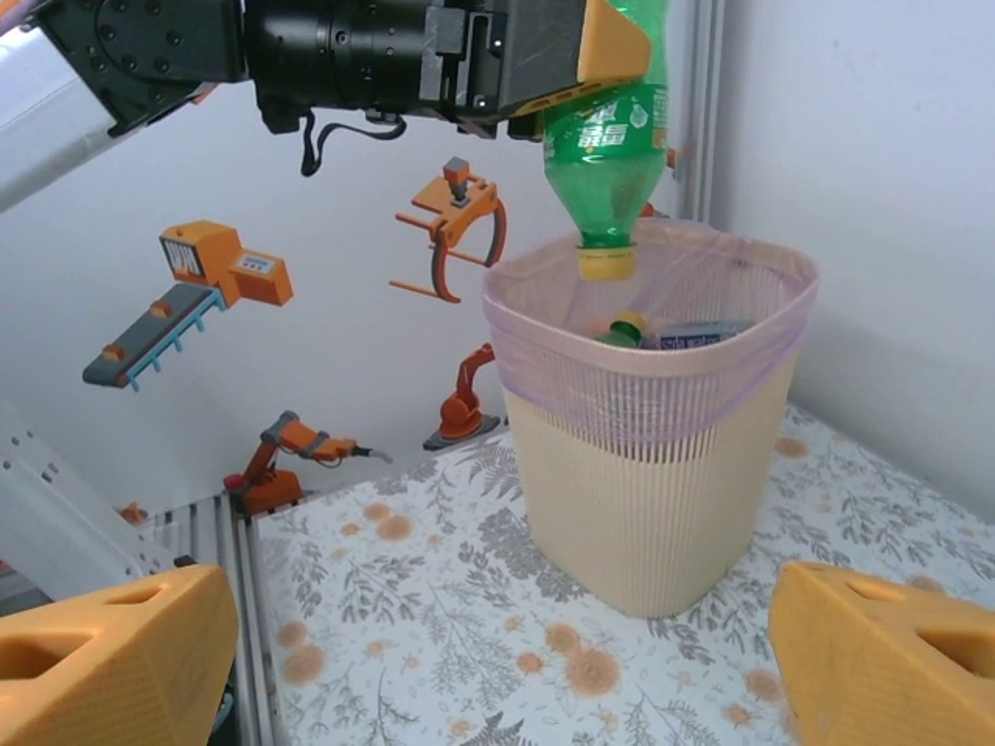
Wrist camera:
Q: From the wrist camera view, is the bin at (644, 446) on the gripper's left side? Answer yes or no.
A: no
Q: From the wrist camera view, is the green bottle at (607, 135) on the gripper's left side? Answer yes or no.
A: no
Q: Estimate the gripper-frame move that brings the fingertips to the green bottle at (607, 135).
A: Go 50 millimeters right, 44 millimeters up and 239 millimeters forward.
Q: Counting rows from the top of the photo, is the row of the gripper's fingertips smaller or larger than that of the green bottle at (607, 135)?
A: The row number is larger for the gripper's fingertips.
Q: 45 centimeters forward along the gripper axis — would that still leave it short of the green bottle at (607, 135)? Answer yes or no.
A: no
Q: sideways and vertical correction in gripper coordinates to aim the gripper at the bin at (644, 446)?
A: To line the gripper up with the bin at (644, 446) in its own frame, it should move 107 millimeters right and 178 millimeters down.
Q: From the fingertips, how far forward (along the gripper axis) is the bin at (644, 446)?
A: The bin at (644, 446) is 313 millimeters ahead.
